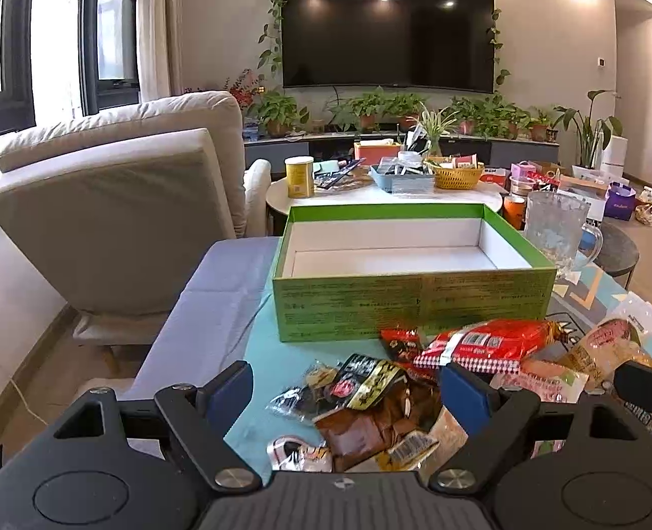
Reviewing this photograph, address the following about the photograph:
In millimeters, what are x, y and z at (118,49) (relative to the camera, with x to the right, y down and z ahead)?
(-1288, -1332, 1786)

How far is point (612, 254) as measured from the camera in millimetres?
890

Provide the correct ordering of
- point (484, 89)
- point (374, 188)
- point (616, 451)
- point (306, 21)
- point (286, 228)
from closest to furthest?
point (616, 451) < point (286, 228) < point (374, 188) < point (306, 21) < point (484, 89)

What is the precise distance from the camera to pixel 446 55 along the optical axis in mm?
2332

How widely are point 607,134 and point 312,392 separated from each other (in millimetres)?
3147

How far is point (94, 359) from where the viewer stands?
3.504ft

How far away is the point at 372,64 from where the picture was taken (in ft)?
7.74

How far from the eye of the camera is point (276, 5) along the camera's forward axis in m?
2.12

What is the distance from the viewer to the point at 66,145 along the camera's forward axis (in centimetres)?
59.5

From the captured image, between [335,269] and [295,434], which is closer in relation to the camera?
[295,434]

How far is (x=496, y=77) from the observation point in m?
2.43

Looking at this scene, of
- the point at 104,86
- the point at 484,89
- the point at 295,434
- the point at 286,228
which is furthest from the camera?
the point at 484,89

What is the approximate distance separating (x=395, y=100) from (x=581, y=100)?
1.75 metres

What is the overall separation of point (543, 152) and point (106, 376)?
3.09m

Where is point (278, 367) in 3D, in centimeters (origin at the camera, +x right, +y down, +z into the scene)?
(-4.2, 8.8, 31.7)

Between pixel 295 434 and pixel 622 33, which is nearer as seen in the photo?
pixel 295 434

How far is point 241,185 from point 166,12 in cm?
204.8

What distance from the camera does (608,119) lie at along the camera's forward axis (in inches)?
98.57

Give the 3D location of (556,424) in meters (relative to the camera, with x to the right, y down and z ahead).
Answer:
(0.061, 0.042, 0.080)

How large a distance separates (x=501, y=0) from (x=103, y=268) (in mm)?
3065

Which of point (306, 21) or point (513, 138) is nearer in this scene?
point (306, 21)

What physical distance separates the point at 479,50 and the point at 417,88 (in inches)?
23.27

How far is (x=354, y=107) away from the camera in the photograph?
2.42 metres
